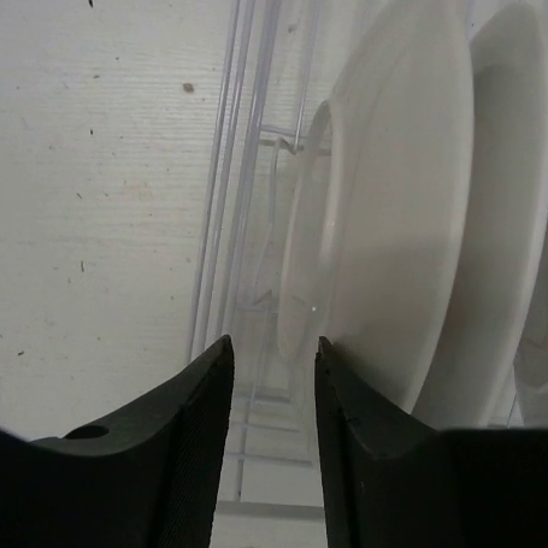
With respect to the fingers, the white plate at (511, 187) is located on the right.
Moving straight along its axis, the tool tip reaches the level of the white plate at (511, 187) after 2.2 cm.
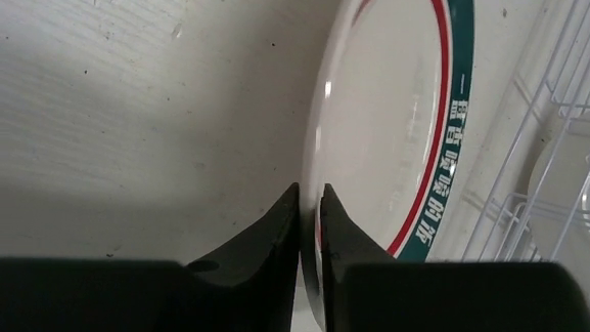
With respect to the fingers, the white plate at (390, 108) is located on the right.
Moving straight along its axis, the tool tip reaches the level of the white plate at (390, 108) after 8.2 cm.
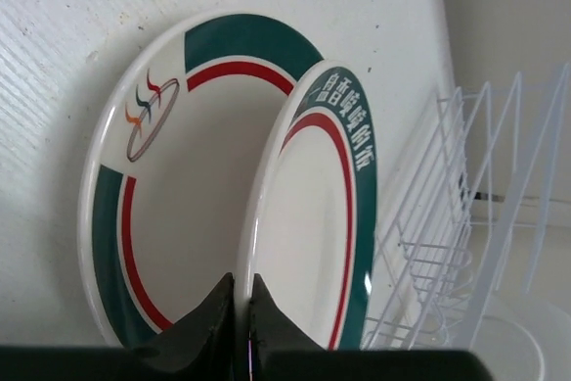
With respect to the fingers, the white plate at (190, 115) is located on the left.
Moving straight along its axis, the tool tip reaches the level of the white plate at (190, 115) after 7.8 cm.
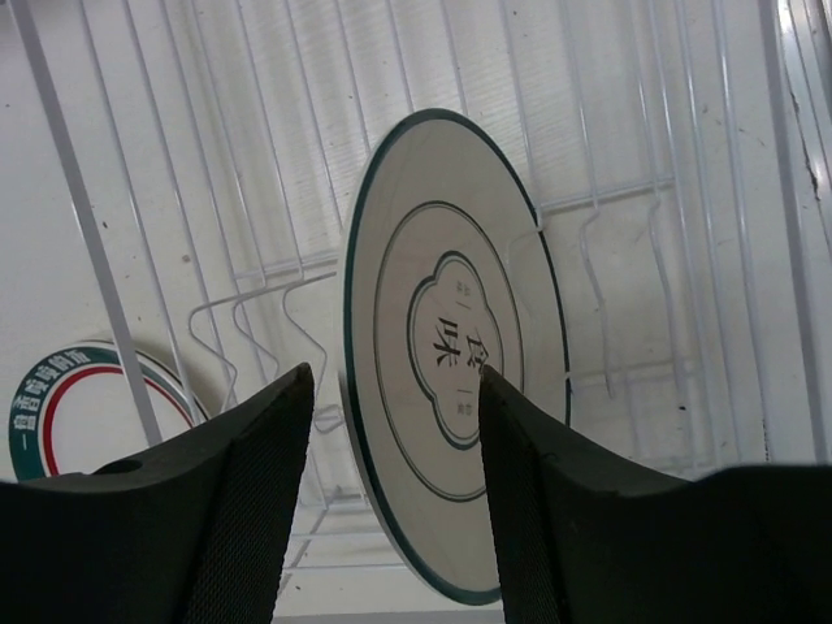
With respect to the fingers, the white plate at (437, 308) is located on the right.
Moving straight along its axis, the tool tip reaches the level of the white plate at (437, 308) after 5.2 cm.
